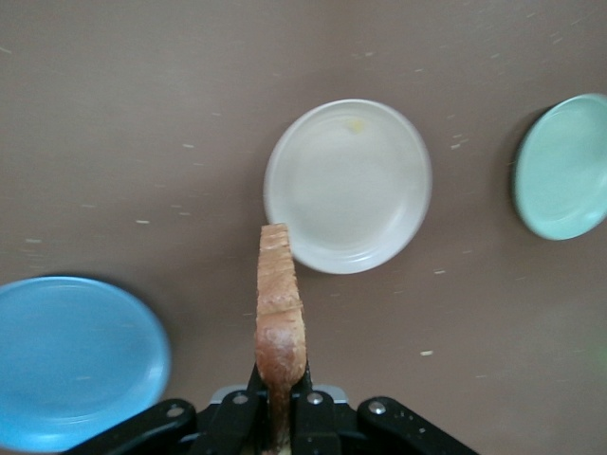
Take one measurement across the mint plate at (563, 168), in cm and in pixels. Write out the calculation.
True span ≈ 19.0 cm
Edges: (559, 103), (559, 240)
Apparent span = 240 - 103 = 137 px
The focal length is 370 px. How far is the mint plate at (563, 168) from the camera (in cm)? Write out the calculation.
Distance from the camera = focal length × true span / apparent span = 370 × 19.0 / 137 = 51.3 cm
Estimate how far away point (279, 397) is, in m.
0.13
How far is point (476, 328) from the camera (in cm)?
55.6
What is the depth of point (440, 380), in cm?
55.9
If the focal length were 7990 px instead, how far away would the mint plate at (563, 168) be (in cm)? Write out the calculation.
Distance from the camera = focal length × true span / apparent span = 7990 × 19.0 / 137 = 1108.1 cm
